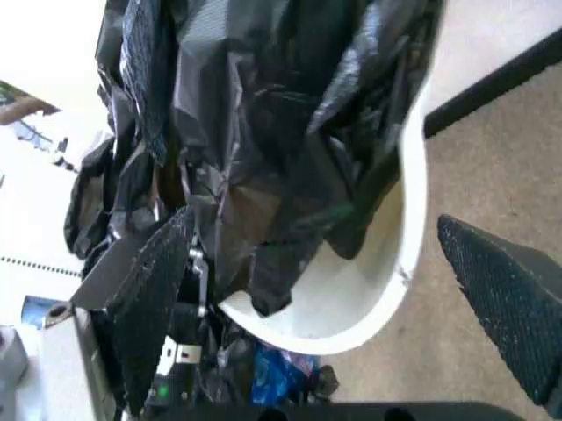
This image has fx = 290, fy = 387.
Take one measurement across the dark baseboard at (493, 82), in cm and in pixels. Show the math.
Actual size ≈ 4.3 cm
Edge pixels: (489, 75), (501, 94)
Size in the image = sqrt((501 - 489)^2 + (94 - 75)^2) = 22 px
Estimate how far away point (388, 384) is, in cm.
58.8
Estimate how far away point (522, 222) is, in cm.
47.9
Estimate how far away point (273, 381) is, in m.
0.730
